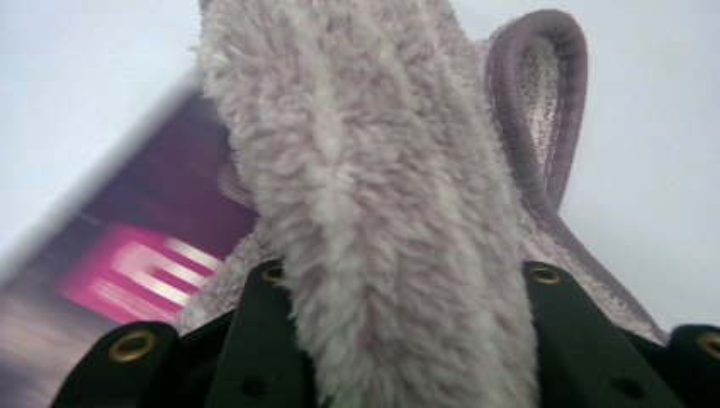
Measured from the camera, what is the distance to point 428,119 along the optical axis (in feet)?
0.24

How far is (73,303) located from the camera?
4.30 inches

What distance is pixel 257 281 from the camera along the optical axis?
0.08 metres

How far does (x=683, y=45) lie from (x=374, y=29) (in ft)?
0.54

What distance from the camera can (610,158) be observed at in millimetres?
139

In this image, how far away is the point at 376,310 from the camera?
58 millimetres

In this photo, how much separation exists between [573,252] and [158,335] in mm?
108

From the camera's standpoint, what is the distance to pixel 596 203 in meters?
0.13

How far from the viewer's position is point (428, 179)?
67mm

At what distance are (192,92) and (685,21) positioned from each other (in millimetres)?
221

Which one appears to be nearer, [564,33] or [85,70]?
[564,33]

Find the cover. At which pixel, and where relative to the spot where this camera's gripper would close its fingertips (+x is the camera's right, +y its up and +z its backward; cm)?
[145, 255], offset (-7.5, -1.0, -0.2)

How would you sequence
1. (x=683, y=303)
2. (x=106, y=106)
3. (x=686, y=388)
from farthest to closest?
(x=106, y=106)
(x=683, y=303)
(x=686, y=388)

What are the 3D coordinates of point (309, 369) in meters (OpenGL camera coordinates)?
(-0.008, -0.026, -0.058)

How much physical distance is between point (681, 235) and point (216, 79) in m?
0.16

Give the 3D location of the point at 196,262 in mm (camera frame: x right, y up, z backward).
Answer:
(-45, -16, -102)

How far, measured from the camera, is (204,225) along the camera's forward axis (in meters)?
0.12

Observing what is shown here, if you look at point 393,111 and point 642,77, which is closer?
point 393,111
